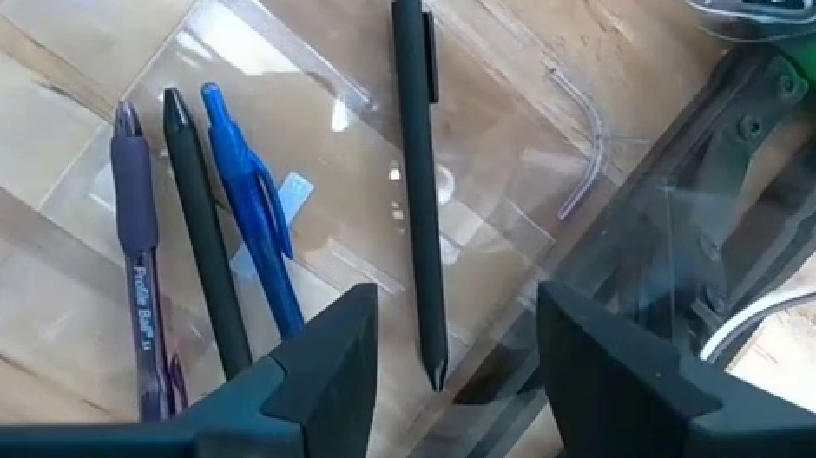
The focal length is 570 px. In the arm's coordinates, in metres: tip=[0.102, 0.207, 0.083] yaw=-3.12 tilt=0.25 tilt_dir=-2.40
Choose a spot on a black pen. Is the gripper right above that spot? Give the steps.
Black pen: at (419, 172)
Going straight down, the gripper lands at: (391, 210)
Error right in the picture ≈ 0.008 m
Error up in the picture ≈ 0.015 m
Picture right, in the arm's axes = (cos(yaw), sin(yaw)) = (cos(-3.12), sin(-3.12)) = (-1.000, -0.022)
Picture up, in the arm's axes = (-sin(yaw), cos(yaw)) = (0.022, -1.000)
Move = error right × picture right + error up × picture up = 0.008 × (-1.000, -0.022) + 0.015 × (0.022, -1.000) = (-0.008, -0.015) m
Goal = tip + move = (0.102, 0.207) + (-0.008, -0.015) = (0.094, 0.192) m
Length of the move = √((-0.008)² + (-0.015)²) = 0.017 m
Lined up (within 0.02 m)? 0.017 < 0.02, so yes
